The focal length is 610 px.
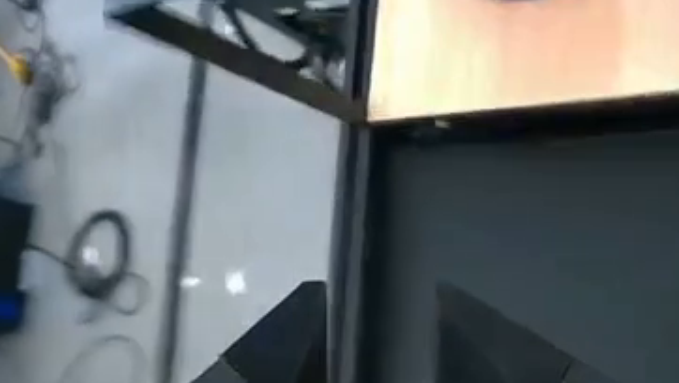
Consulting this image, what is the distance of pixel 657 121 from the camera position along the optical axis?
0.239 metres

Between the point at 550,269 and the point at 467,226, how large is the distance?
1.63 inches

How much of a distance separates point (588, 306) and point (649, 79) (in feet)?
0.300

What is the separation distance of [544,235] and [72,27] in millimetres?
2246

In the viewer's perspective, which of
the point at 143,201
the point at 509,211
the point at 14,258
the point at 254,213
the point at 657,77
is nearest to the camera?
the point at 657,77

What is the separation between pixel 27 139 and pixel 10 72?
340mm

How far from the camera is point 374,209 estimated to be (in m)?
0.305

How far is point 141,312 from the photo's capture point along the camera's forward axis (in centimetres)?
167.5

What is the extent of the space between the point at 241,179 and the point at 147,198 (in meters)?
0.372

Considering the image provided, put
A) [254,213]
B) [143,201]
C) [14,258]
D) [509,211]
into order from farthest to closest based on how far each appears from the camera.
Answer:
[14,258]
[143,201]
[254,213]
[509,211]

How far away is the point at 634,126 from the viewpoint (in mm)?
244

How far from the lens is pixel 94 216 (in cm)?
187.4

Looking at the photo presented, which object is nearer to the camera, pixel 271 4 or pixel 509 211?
pixel 509 211

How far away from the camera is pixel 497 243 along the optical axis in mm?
270

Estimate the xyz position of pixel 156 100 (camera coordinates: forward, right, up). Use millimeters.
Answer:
(1801, -543, 269)

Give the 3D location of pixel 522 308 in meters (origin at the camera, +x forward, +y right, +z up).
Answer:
(0.258, 0.077, -0.050)

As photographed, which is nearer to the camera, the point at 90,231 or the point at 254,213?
the point at 254,213

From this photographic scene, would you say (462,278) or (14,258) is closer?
(462,278)

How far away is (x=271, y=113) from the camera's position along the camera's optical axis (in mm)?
1522

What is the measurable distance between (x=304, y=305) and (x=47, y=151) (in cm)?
226.3

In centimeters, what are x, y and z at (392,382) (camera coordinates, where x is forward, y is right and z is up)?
(28.5, 2.5, -9.0)

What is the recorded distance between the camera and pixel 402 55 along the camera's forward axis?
264 millimetres

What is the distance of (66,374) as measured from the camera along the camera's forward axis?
1.827 metres
